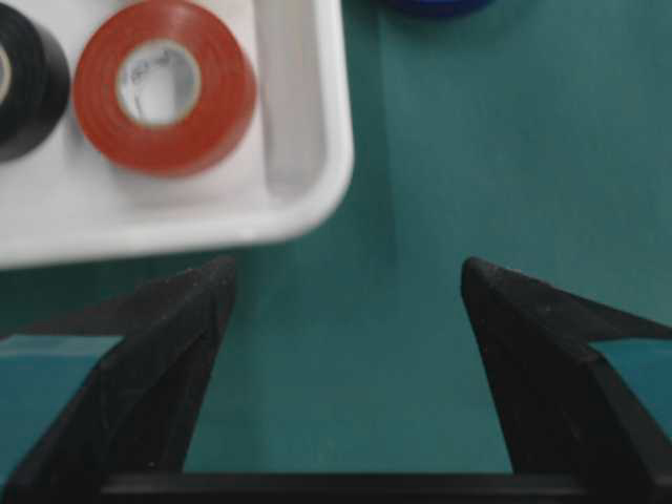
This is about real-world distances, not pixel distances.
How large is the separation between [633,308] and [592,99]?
8.5 centimetres

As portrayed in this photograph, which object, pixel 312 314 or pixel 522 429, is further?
pixel 312 314

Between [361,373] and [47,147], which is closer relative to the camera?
[361,373]

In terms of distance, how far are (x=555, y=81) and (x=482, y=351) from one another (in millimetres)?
163

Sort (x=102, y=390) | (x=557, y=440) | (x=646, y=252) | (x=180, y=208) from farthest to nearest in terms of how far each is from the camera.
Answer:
(x=180, y=208), (x=646, y=252), (x=557, y=440), (x=102, y=390)

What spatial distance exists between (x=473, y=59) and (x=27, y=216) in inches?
8.08

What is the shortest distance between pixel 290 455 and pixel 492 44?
188 millimetres

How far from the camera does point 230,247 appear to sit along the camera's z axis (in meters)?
0.283

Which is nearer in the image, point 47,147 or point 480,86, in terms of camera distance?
point 480,86

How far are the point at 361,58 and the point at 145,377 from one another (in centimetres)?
20.5

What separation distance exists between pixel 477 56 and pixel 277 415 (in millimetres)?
169

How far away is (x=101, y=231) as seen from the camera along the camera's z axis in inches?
9.85

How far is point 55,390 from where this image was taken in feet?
0.299

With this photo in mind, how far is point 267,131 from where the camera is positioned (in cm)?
28.5

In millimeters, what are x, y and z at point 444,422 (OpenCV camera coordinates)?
(47, 69, 264)

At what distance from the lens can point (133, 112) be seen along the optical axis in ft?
0.912

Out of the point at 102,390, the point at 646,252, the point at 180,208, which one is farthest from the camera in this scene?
the point at 180,208

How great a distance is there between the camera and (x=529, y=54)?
0.273m

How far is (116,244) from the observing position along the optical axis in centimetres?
24.8

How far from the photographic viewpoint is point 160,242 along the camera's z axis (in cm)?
24.6

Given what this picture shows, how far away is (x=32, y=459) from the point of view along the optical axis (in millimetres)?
89

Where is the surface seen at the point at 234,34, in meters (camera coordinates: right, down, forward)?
(-0.040, -0.093, 0.291)

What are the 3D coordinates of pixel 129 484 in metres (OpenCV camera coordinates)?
(-0.027, 0.033, 0.093)
